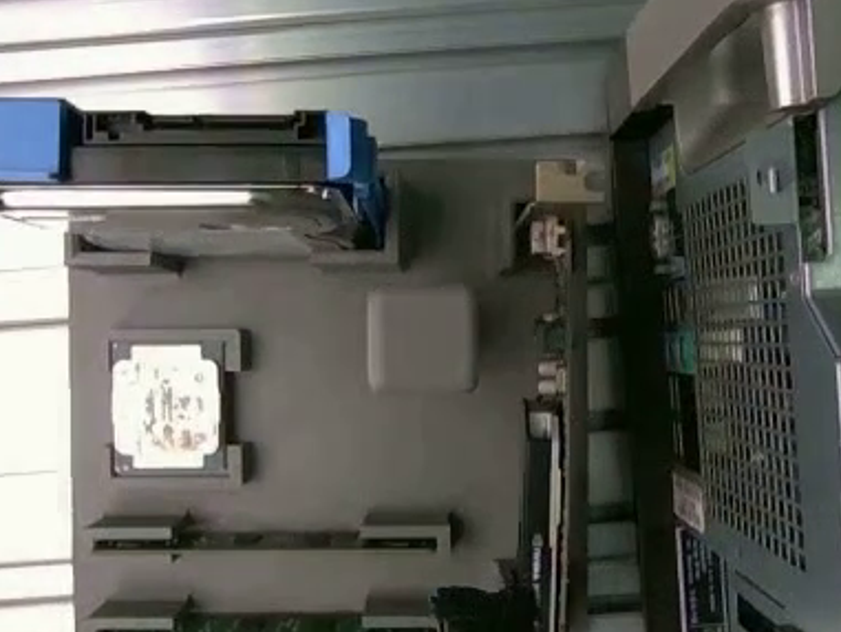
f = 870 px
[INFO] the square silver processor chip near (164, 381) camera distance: 14 inches.
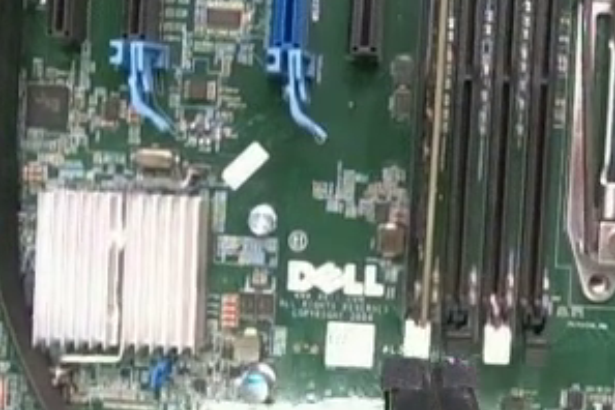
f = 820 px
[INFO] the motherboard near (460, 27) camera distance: 9 inches.
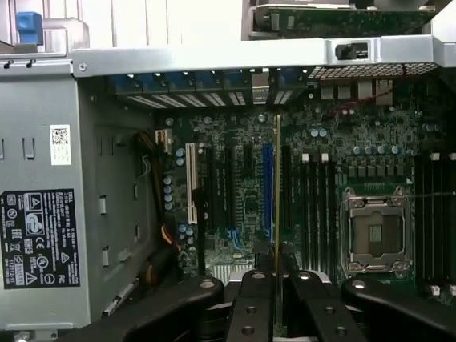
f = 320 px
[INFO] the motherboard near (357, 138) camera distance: 13 inches.
